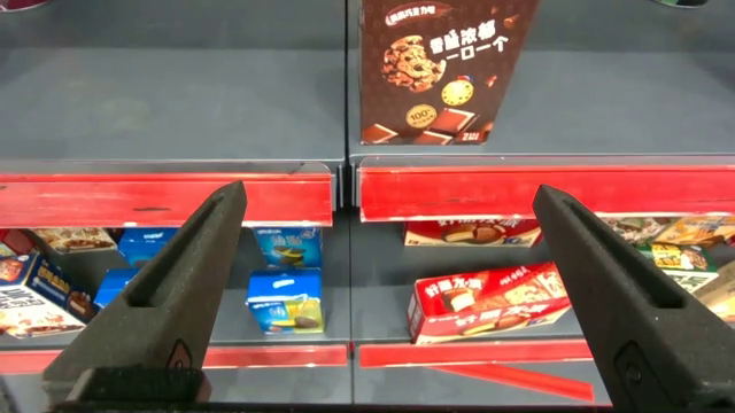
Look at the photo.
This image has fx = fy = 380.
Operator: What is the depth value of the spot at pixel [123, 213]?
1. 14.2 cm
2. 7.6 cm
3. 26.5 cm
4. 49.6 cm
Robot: 3. 26.5 cm
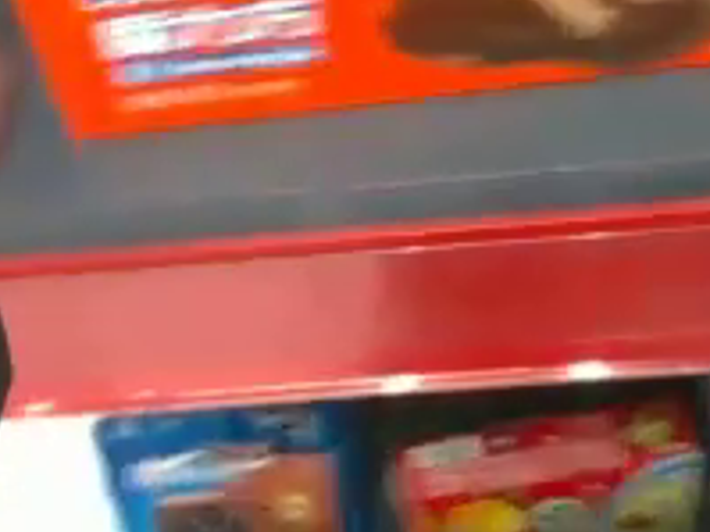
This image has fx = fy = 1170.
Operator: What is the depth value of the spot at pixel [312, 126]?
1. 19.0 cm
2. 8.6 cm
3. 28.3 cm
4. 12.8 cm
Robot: 3. 28.3 cm
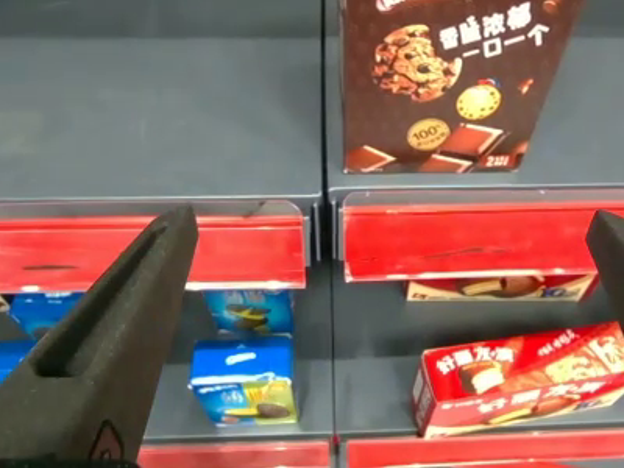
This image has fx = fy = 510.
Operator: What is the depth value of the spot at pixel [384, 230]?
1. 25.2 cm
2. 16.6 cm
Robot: 1. 25.2 cm
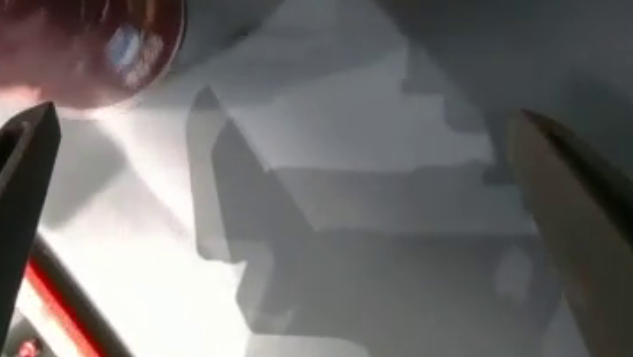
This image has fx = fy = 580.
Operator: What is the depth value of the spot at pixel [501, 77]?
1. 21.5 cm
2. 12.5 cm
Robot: 1. 21.5 cm
